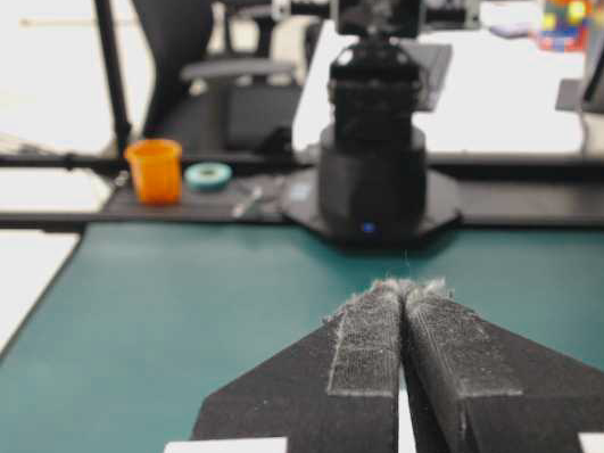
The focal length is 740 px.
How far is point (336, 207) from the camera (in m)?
0.786
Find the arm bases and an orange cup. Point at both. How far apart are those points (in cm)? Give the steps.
Arm bases: pixel (374, 165), depth ≈ 74.0 cm
Orange cup: pixel (154, 167), depth ≈ 81.6 cm
Difference across the image ≈ 24.2 cm
Depth difference = 81.6 - 74.0 = 7.6 cm
Total distance = sqrt(difference across the image^2 + depth difference^2) = sqrt(24.2^2 + 7.6^2) = 25.4 cm
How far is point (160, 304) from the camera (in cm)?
67.6
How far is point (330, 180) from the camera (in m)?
0.771
